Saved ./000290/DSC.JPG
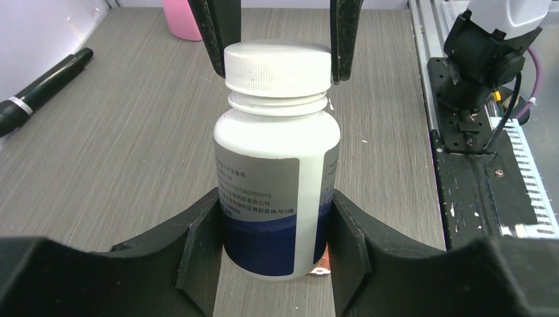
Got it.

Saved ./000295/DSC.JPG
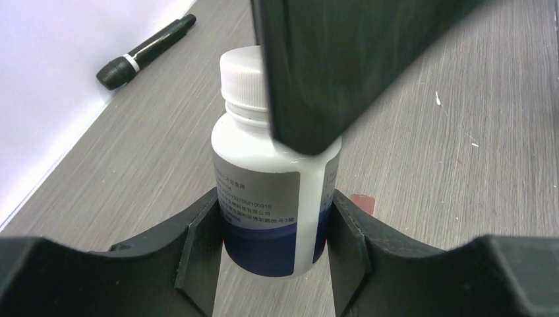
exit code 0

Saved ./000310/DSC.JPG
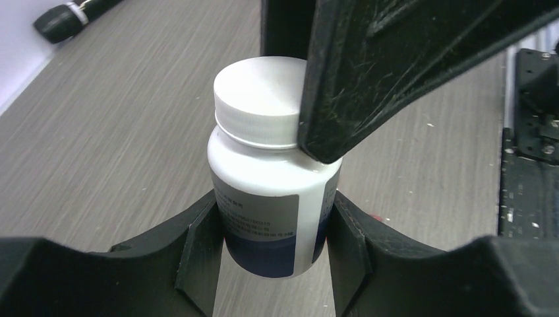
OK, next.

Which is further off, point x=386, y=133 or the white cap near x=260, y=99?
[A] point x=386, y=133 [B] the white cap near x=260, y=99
[A]
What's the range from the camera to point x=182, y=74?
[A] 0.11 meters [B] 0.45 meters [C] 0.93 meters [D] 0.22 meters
[B]
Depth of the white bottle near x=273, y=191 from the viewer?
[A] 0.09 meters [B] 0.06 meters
[A]
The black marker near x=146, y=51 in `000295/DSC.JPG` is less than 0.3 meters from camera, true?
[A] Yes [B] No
[B]
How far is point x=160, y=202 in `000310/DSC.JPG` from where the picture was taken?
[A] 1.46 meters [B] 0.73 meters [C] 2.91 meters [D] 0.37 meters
[D]
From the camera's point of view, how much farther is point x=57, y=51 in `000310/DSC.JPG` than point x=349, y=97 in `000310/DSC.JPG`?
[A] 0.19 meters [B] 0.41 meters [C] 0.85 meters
[B]
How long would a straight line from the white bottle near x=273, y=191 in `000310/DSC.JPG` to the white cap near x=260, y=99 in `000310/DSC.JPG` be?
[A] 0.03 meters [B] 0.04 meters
[A]
